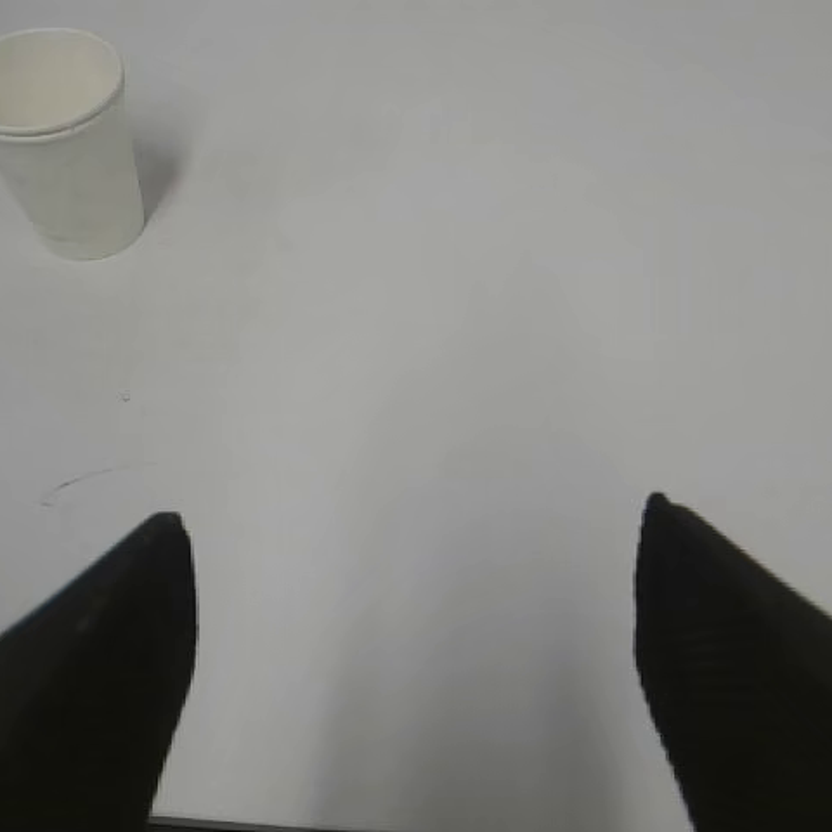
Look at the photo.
what is distance of the cup at [54, 141] to the camera
In cm, please. Return JSON.
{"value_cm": 36.9}
Any idea how wide the cup at [54, 141] is? In cm, please. Return JSON.
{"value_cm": 6.5}
